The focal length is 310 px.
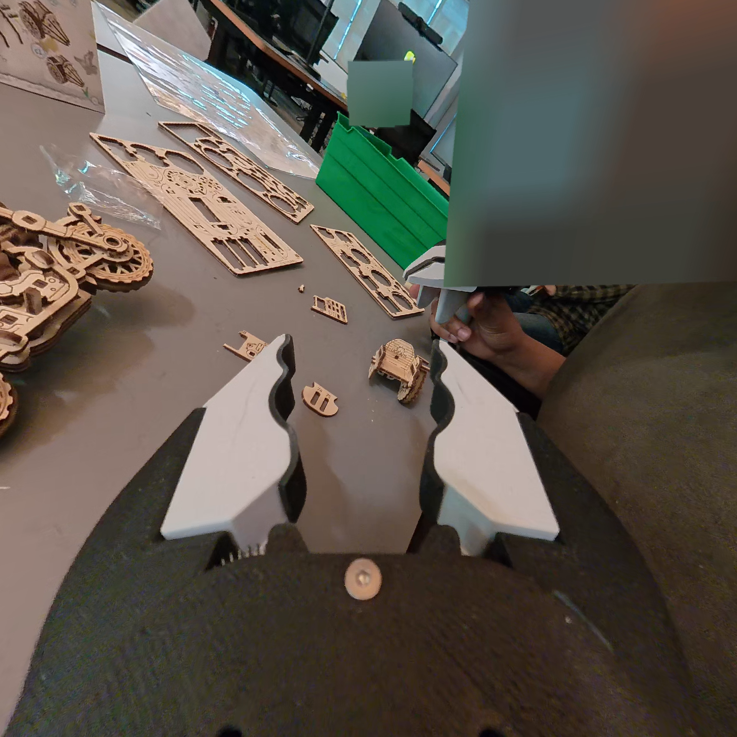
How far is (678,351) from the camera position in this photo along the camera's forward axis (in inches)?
7.81

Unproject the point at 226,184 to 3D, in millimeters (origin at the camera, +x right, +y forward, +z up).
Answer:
(-153, 334, 199)

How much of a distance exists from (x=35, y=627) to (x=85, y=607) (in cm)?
7.4

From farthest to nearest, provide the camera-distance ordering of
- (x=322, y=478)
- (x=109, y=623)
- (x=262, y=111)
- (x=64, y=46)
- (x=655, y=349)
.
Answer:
(x=262, y=111) > (x=64, y=46) > (x=655, y=349) > (x=322, y=478) > (x=109, y=623)

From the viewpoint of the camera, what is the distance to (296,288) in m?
0.285

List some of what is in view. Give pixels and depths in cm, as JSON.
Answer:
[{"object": "built wooden motorcycle", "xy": [80, 255], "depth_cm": 13.7}, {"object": "green bin", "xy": [379, 191], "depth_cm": 47.6}, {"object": "small wooden sub-assembly", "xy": [400, 369], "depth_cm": 26.2}, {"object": "grey table", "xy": [167, 399], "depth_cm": 15.4}]

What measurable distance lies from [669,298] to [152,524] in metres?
0.322

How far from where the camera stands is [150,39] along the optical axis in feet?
1.590

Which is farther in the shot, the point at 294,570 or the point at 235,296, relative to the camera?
the point at 235,296

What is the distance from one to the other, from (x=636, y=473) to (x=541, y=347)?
0.684ft

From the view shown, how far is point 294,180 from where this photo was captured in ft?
1.543

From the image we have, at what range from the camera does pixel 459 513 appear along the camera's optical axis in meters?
0.068

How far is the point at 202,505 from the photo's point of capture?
65 millimetres

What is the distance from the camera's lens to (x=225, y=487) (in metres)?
0.068

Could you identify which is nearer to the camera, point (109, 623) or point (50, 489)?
point (109, 623)

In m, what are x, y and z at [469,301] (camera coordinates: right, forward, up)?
(0.097, 0.298, 0.065)

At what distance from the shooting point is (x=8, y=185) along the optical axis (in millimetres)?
176

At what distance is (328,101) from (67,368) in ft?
10.162
